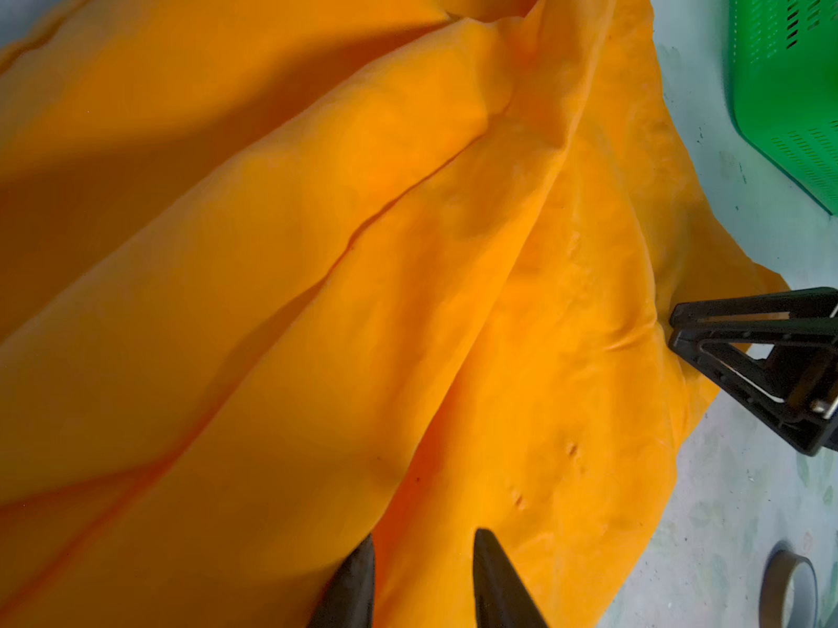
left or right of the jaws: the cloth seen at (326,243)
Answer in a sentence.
To line up with the cloth seen at (326,243), the gripper must shift left.

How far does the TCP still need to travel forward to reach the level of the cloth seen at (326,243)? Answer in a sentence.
In the pointing direction, the distance still to close between the jaws and the cloth seen at (326,243) is 43mm.

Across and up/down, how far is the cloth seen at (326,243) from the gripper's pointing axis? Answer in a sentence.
To line the gripper up with the cloth seen at (326,243) in its own frame, it should move 27mm left and 65mm up.

